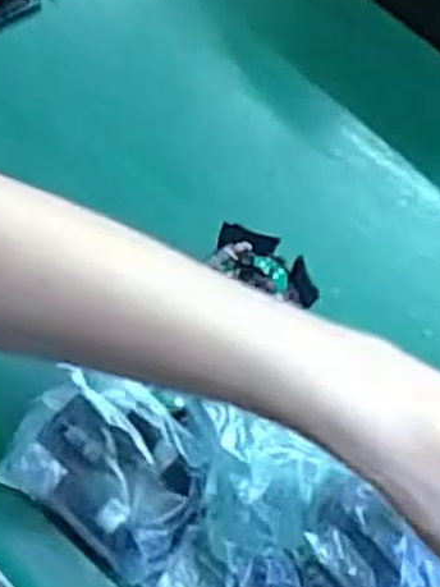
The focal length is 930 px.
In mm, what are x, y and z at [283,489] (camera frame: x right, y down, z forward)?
(25, 76, 363)

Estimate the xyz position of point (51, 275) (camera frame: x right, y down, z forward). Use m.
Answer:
(-0.051, -0.005, 0.281)

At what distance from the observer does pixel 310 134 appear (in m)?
0.495

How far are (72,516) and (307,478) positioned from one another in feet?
0.301

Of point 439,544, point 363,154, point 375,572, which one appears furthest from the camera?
point 363,154

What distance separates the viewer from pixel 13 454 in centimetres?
37.1

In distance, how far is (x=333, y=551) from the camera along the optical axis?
35.8 cm

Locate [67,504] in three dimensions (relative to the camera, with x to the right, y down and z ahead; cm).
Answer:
(-5.9, 8.1, 36.1)

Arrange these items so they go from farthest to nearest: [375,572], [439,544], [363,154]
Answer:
1. [363,154]
2. [375,572]
3. [439,544]

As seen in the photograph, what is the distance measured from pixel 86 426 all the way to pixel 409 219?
0.205m

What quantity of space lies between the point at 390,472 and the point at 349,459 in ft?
0.039

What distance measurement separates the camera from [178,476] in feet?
1.180

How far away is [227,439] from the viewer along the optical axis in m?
0.359

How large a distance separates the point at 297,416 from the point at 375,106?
0.279 metres

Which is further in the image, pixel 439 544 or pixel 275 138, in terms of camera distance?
pixel 275 138

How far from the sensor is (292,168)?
19.24 inches

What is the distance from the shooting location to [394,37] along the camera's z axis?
1.708ft

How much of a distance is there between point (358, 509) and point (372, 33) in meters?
0.283

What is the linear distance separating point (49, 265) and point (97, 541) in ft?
0.417

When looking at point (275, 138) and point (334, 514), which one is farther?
point (275, 138)

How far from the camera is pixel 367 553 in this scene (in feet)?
1.179

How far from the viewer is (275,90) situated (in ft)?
1.673

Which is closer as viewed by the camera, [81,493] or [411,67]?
[81,493]
